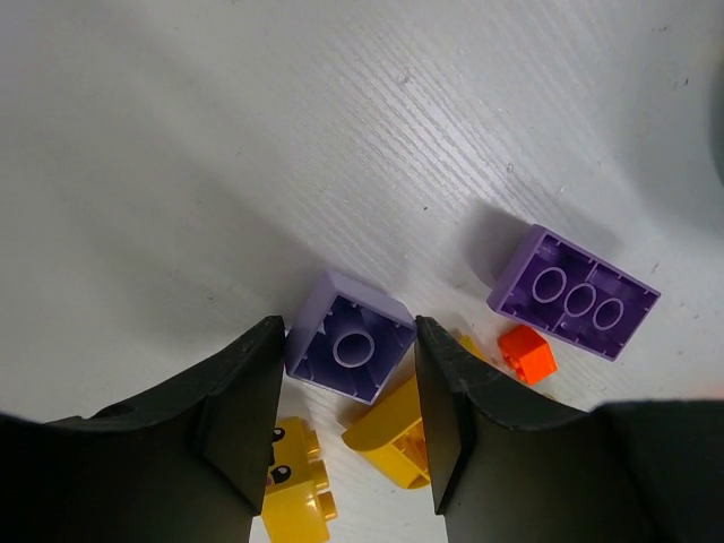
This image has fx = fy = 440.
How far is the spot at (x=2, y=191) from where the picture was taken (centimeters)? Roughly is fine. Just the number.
12

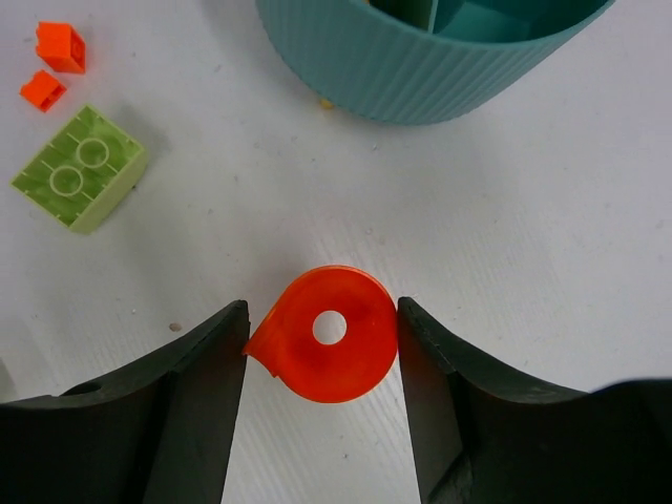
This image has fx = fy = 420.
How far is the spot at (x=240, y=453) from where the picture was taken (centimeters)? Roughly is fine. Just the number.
20

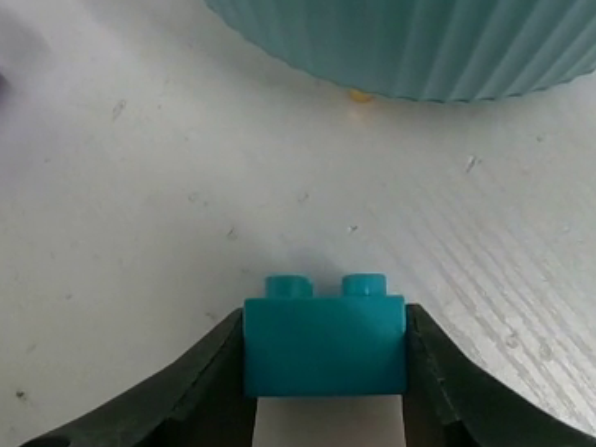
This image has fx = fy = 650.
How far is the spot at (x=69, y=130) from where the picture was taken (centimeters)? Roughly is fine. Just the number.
17

